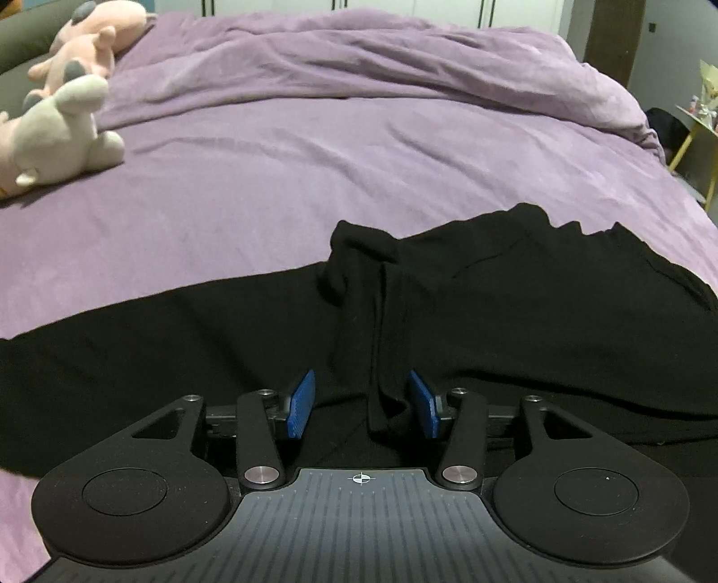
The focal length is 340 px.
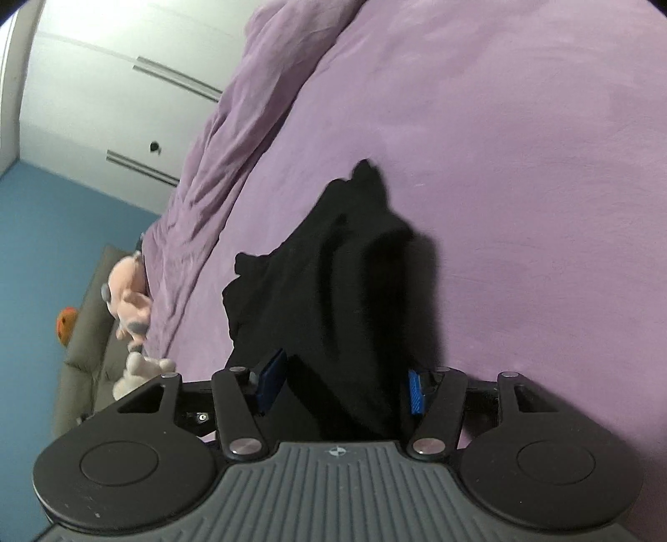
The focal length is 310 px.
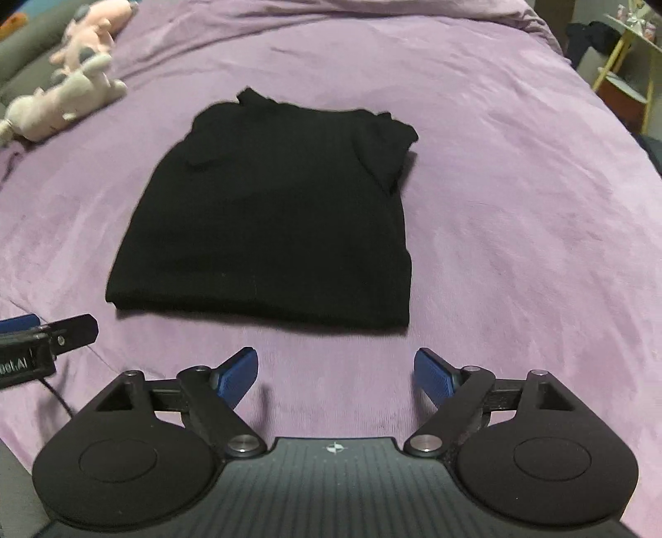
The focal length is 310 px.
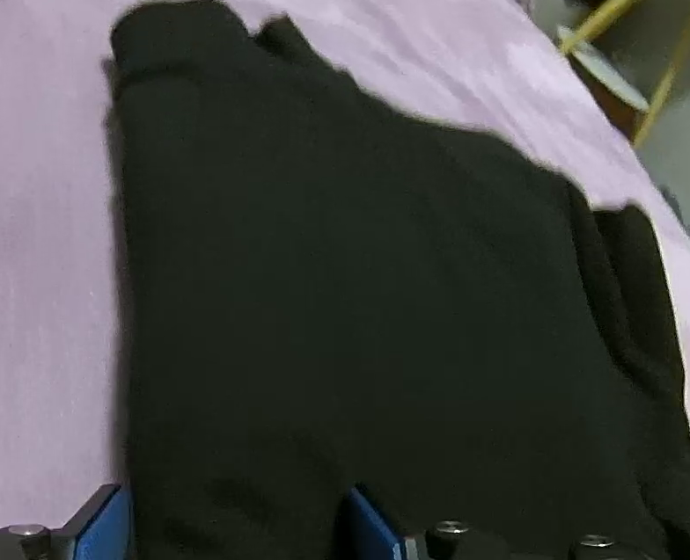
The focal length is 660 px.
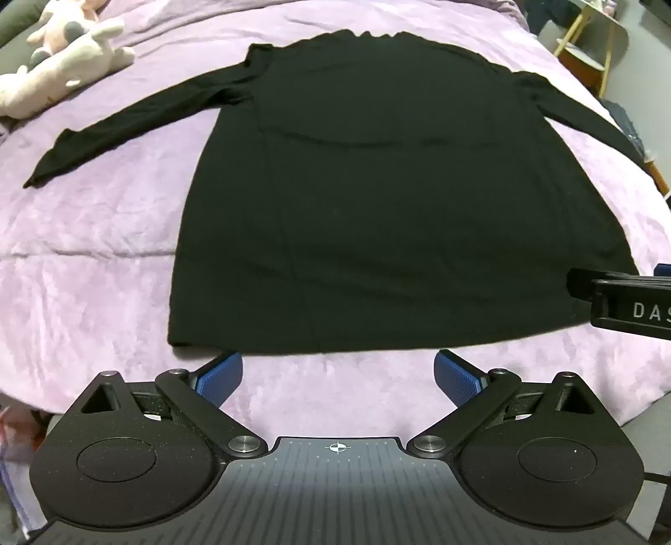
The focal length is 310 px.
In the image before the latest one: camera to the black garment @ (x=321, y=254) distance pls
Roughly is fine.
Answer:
Close to 8 inches.
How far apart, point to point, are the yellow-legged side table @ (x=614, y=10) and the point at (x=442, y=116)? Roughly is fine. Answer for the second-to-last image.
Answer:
Just about 66 inches.
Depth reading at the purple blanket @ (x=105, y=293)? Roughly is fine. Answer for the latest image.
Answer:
It's about 10 inches away.
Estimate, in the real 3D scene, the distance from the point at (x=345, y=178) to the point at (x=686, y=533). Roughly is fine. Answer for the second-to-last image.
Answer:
7 inches or so.
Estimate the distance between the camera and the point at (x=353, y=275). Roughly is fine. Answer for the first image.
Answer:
About 8 inches.
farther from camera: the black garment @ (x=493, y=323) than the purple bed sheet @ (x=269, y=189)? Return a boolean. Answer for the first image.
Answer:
False
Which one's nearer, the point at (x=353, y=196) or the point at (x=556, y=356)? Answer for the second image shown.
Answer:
The point at (x=556, y=356) sits closer.
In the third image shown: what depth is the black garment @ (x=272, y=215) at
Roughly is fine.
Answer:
That's 9 inches.
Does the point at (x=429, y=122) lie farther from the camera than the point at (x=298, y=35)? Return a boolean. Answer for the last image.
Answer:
False
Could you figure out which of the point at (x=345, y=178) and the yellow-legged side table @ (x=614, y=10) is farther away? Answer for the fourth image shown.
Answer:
The yellow-legged side table @ (x=614, y=10) sits farther back.
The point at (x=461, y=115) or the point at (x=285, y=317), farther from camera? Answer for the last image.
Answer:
The point at (x=461, y=115) is the more distant one.
